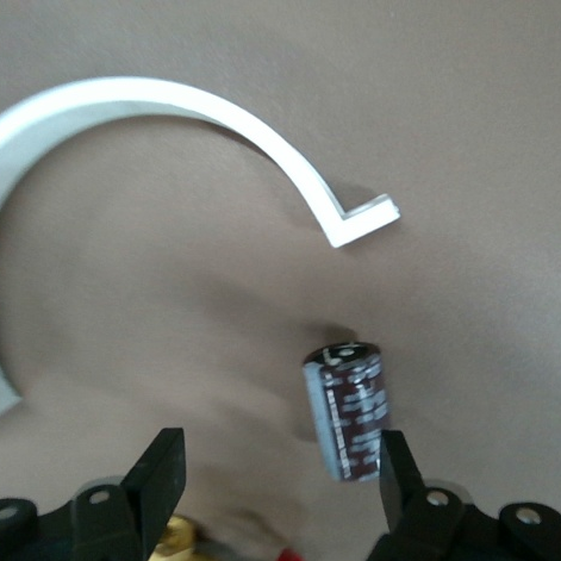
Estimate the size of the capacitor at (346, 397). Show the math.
Actual size ≈ 5.2 cm
Edge pixels: (339, 344), (359, 479)
Apparent size = √((359 − 339)² + (479 − 344)²) = 136 px
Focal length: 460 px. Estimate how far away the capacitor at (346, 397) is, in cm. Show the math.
Depth = focal length × actual size / apparent size = 460 × 5.2 / 136 = 17.6 cm
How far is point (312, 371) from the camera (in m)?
0.178
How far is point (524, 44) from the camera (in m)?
0.173
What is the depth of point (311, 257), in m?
0.187
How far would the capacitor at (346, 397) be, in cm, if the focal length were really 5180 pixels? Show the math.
Depth = focal length × actual size / apparent size = 5180 × 5.2 / 136 = 198.1 cm
